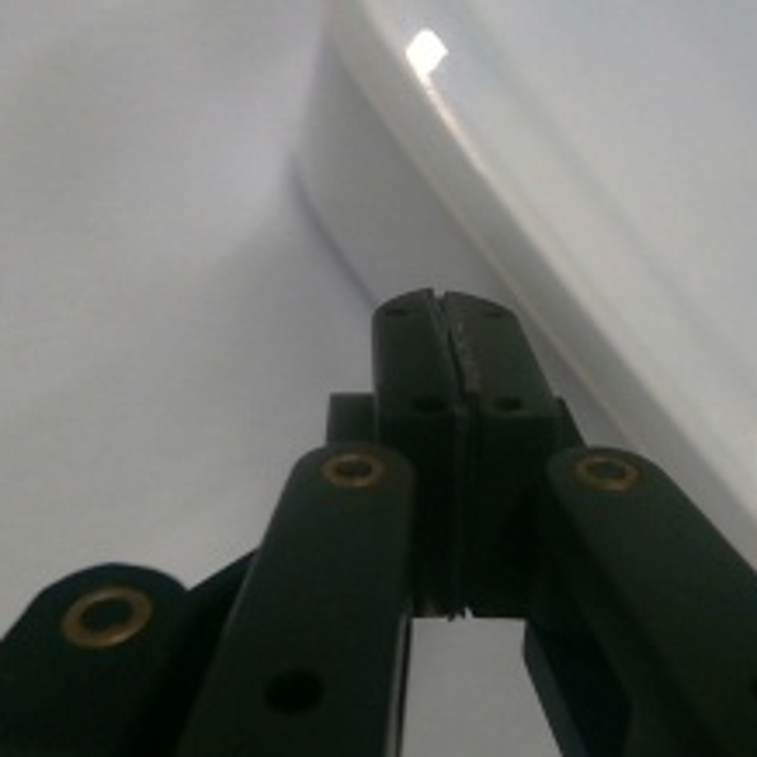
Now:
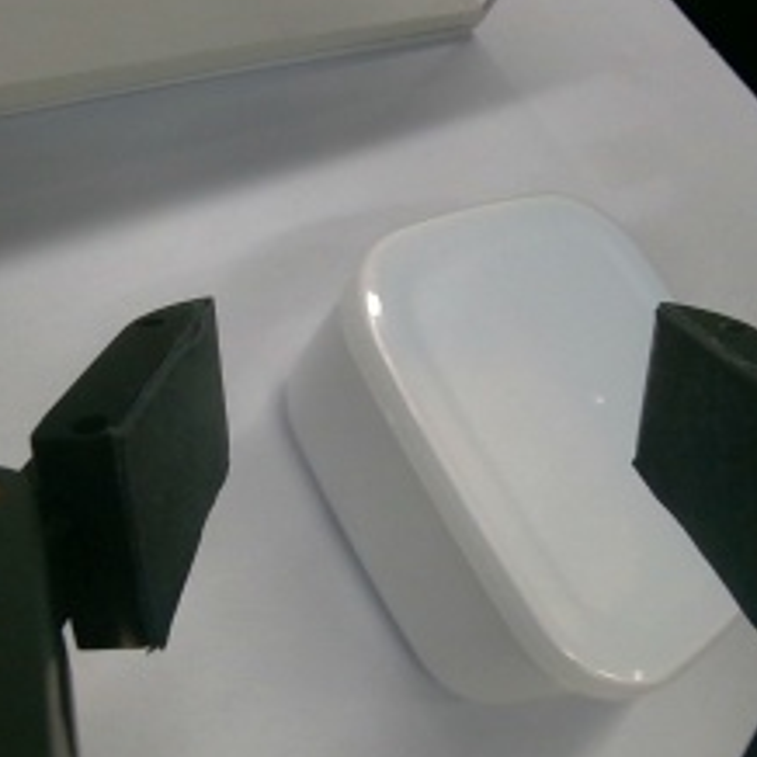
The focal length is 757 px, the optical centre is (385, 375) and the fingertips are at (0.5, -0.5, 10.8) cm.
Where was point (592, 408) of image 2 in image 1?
out of view
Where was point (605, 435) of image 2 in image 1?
out of view
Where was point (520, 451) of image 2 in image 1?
[678, 193]
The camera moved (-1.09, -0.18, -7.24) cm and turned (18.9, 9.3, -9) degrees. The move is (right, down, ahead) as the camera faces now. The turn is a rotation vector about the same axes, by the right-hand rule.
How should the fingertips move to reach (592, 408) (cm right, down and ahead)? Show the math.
Match in image 1: out of view, so can't triangulate
Estimated depth ≈ 19.3 cm
Right of the camera = (x − centre x) × depth / focal length = (592 − 385) × 19.3 / 757 = 5.3 cm
Down from the camera = (y − centre y) × depth / focal length = (408 − 375) × 19.3 / 757 = 0.8 cm
Offset = (right, down, depth) − fingertips = (5.3, 0.8, 19.3) − (0.5, -0.5, 10.8) = (4.8, 1.3, 8.5) cm
Between the fingers? no
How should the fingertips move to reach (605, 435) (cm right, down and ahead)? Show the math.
Match in image 1: out of view, so can't triangulate
Estimated depth ≈ 19.1 cm
Right of the camera = (x − centre x) × depth / focal length = (605 − 385) × 19.1 / 757 = 5.6 cm
Down from the camera = (y − centre y) × depth / focal length = (435 − 375) × 19.1 / 757 = 1.5 cm
Offset = (right, down, depth) − fingertips = (5.6, 1.5, 19.1) − (0.5, -0.5, 10.8) = (5.1, 2.0, 8.3) cm
Between the fingers? no
